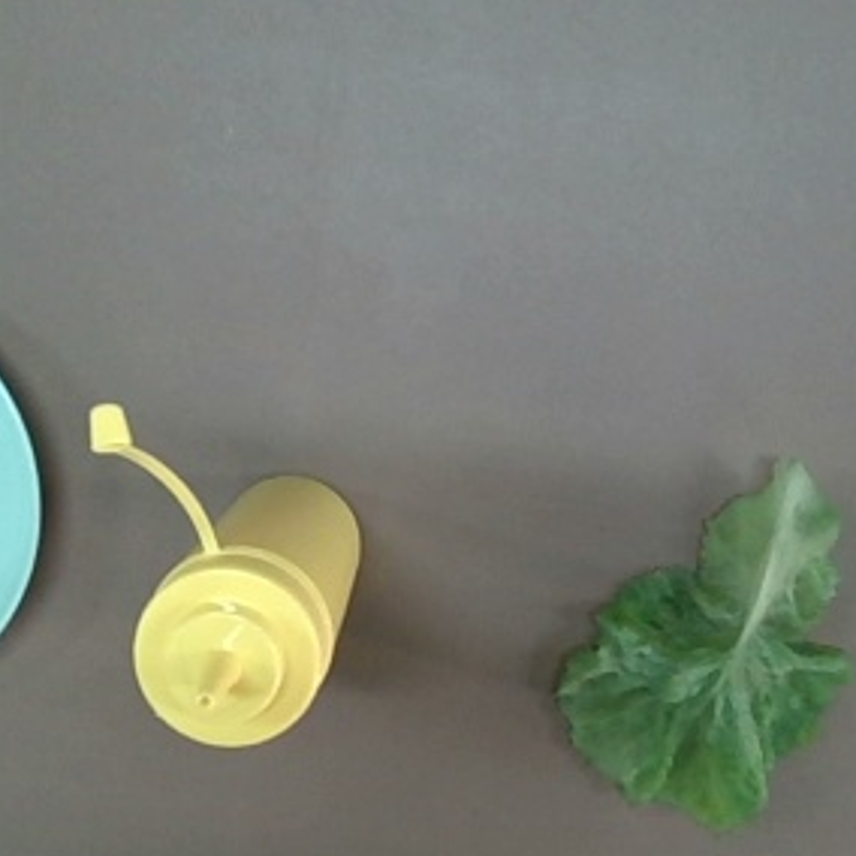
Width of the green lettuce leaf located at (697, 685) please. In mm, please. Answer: 139 millimeters
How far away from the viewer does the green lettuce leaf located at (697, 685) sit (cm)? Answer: 51.9 centimeters
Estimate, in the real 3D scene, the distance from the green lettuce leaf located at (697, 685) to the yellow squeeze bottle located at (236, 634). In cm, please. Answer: 24.1 centimeters
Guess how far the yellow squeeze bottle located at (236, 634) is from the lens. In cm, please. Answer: 36.6 centimeters
